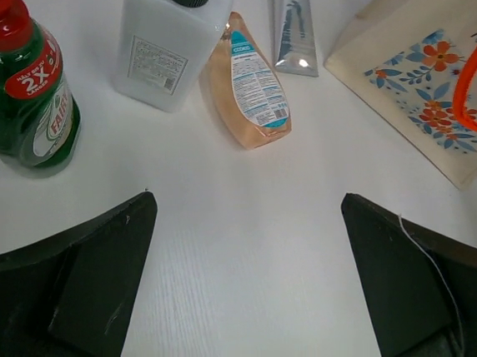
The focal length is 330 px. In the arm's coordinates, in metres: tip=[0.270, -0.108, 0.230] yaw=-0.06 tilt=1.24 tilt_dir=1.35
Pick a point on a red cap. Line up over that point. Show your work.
Red cap: at (9, 24)
Going straight down, the gripper lands at: (161, 241)
Gap right in the image ≈ -0.114 m
Gap up in the image ≈ 0.078 m
Image right, in the arm's axes = (cos(yaw), sin(yaw)) = (cos(-0.06), sin(-0.06)) = (0.998, -0.060)
Image up, in the arm's axes = (-sin(yaw), cos(yaw)) = (0.060, 0.998)
Move = gap right × image right + gap up × image up = -0.114 × (0.998, -0.060) + 0.078 × (0.060, 0.998) = (-0.109, 0.085) m
Goal = tip + move = (0.270, -0.108) + (-0.109, 0.085) = (0.161, -0.023) m
Distance to move = √((-0.109)² + 0.085²) = 0.138 m
Already lined up (within 0.02 m)? 0.138 ≥ 0.02, so no
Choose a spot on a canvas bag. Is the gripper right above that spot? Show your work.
Canvas bag: at (400, 55)
Going straight down, the gripper lands at: (161, 241)
Gap right in the image ≈ 0.274 m
Gap up in the image ≈ 0.253 m
Image right, in the arm's axes = (cos(yaw), sin(yaw)) = (cos(-0.06), sin(-0.06)) = (0.998, -0.060)
Image up, in the arm's axes = (-sin(yaw), cos(yaw)) = (0.060, 0.998)
Move = gap right × image right + gap up × image up = 0.274 × (0.998, -0.060) + 0.253 × (0.060, 0.998) = (0.289, 0.236) m
Goal = tip + move = (0.270, -0.108) + (0.289, 0.236) = (0.559, 0.128) m
Distance to move = √(0.289² + 0.236²) = 0.373 m
Lined up (within 0.02 m)? 0.373 ≥ 0.02, so no
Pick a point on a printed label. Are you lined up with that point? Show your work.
Printed label: at (259, 96)
Going straight down, the gripper lands at: (161, 241)
Gap right in the image ≈ 0.084 m
Gap up in the image ≈ 0.162 m
Image right, in the arm's axes = (cos(yaw), sin(yaw)) = (cos(-0.06), sin(-0.06)) = (0.998, -0.060)
Image up, in the arm's axes = (-sin(yaw), cos(yaw)) = (0.060, 0.998)
Move = gap right × image right + gap up × image up = 0.084 × (0.998, -0.060) + 0.162 × (0.060, 0.998) = (0.094, 0.157) m
Goal = tip + move = (0.270, -0.108) + (0.094, 0.157) = (0.364, 0.049) m
Distance to move = √(0.094² + 0.157²) = 0.183 m
Lined up (within 0.02 m)? 0.183 ≥ 0.02, so no
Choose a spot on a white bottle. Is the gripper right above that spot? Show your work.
White bottle: at (176, 11)
Going straight down, the gripper lands at: (161, 241)
Gap right in the image ≈ -0.036 m (measured in the arm's xy plane; from this camera angle, the point appears right of the landing spot)
Gap up in the image ≈ 0.143 m
Image right, in the arm's axes = (cos(yaw), sin(yaw)) = (cos(-0.06), sin(-0.06)) = (0.998, -0.060)
Image up, in the arm's axes = (-sin(yaw), cos(yaw)) = (0.060, 0.998)
Move = gap right × image right + gap up × image up = -0.036 × (0.998, -0.060) + 0.143 × (0.060, 0.998) = (-0.027, 0.145) m
Goal = tip + move = (0.270, -0.108) + (-0.027, 0.145) = (0.243, 0.037) m
Distance to move = √((-0.027)² + 0.145²) = 0.147 m
Lined up (within 0.02 m)? 0.147 ≥ 0.02, so no
